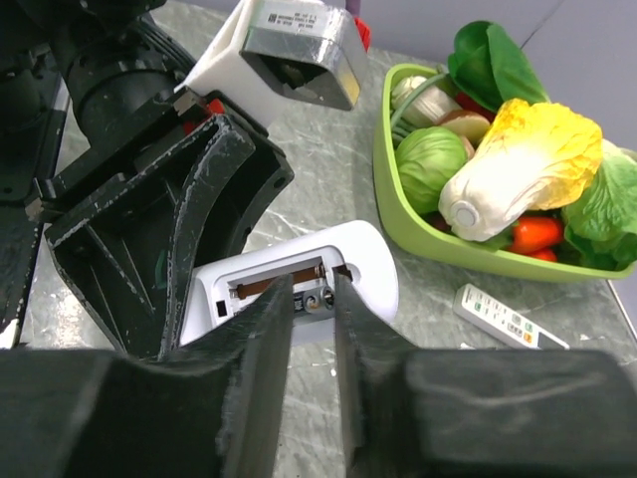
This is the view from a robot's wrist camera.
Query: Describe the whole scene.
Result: A robot's dark gripper is over a grey, marble-patterned surface, with a white device that has an open compartment just beyond its fingers. To the right is a green container full of vegetables, with a small white remote-like object lying near it. Another black robotic gripper or arm comes in from the left, and a metal-cased part is near the top.
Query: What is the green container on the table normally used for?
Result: It is normally used for holding or storing things such as vegetables.
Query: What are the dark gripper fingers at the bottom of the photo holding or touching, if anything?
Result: The fingertips are at the open compartment of the white device and seem to be at a small metallic part there, though it is hard to tell whether they are gripping it.
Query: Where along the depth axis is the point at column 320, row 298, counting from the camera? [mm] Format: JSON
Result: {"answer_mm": 156}
